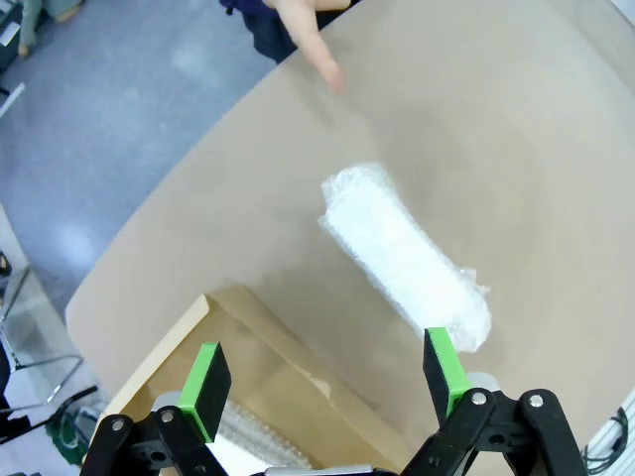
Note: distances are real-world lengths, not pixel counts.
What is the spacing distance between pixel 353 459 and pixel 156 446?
1.056ft

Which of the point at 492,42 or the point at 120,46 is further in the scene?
the point at 120,46

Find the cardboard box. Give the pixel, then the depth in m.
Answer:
[288, 387], 0.355 m

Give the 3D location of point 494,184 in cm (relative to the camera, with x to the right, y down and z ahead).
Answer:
(18.1, -6.1, 34.1)

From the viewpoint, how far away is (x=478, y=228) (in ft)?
1.12

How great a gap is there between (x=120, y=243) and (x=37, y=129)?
5.923 ft

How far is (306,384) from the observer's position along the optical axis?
353 mm

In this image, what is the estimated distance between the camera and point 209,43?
53.39 inches

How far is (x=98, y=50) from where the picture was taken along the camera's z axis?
56.50 inches

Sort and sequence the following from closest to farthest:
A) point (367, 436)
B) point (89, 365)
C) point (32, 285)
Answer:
point (367, 436) < point (89, 365) < point (32, 285)

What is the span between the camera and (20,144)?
4.827ft

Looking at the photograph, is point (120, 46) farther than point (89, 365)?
Yes

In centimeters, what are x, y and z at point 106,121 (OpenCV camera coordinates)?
(-98.3, -56.4, 139.1)

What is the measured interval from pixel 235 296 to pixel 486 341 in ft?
0.84

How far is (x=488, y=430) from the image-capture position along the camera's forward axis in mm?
86

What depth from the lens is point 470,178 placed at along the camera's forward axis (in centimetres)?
34.3

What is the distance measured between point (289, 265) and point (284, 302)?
0.04 metres

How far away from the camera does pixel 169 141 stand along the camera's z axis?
1.34 m
